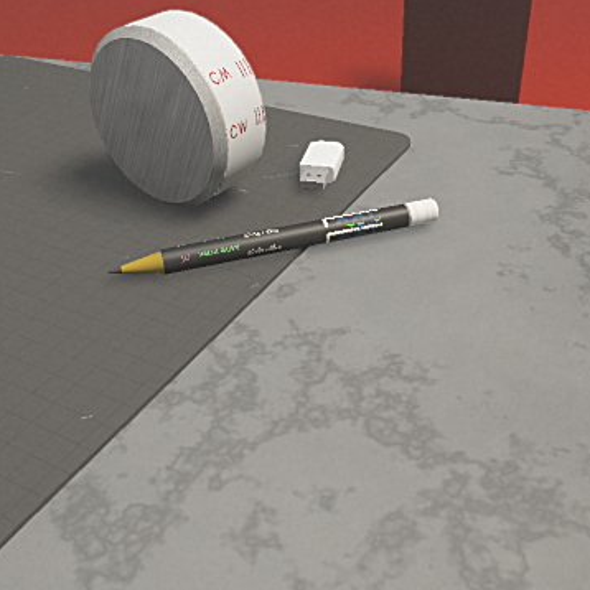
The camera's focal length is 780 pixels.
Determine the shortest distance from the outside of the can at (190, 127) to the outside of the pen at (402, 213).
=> 0.028 m
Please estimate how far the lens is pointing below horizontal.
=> 36°
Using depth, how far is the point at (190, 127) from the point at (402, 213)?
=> 0.099 m
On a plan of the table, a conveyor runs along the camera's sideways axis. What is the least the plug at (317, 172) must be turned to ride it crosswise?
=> 14°
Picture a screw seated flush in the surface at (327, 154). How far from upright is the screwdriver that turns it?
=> 1°
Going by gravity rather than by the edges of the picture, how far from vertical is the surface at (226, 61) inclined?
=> 42°
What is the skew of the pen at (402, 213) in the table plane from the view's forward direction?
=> 74°
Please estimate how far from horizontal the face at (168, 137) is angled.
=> 90°
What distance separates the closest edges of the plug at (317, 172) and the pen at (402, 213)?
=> 0.035 m
